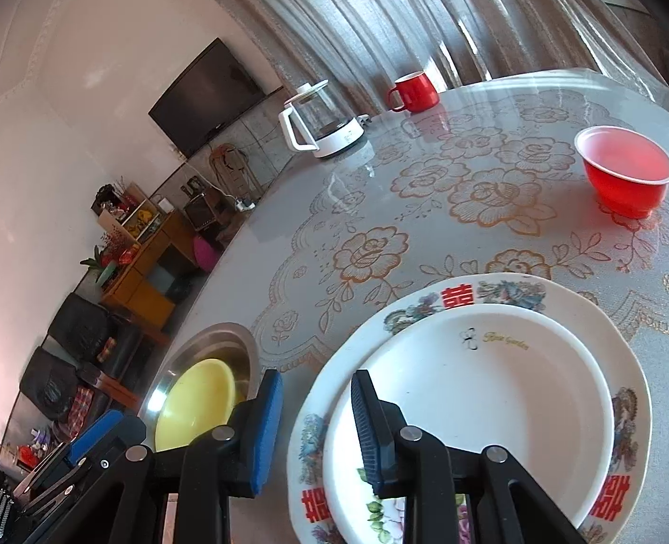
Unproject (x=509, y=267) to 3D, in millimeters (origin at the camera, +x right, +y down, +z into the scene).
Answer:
(143, -6, 207)

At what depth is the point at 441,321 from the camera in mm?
164

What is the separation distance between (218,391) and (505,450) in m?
0.233

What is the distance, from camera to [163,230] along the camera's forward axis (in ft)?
8.438

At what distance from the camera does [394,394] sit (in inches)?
6.43

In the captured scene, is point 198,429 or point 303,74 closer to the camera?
point 198,429

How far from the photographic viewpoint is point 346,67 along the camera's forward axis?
1480 mm

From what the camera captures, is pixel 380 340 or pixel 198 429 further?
pixel 198 429

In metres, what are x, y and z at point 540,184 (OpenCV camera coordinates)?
(0.224, -0.100, 0.248)

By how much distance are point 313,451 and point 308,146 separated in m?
0.612

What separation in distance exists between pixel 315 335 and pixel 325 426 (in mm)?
119

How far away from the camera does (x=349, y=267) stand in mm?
317

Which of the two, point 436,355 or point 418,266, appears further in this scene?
point 418,266

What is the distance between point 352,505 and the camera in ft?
0.374

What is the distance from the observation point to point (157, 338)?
2.294 metres

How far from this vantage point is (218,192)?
2.441m

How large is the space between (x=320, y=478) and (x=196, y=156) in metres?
2.673

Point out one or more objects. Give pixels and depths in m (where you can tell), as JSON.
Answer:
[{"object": "red plastic bowl", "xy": [626, 176]}, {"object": "larger patterned plate", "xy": [626, 377]}, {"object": "white floral plate", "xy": [469, 424], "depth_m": 0.135}]
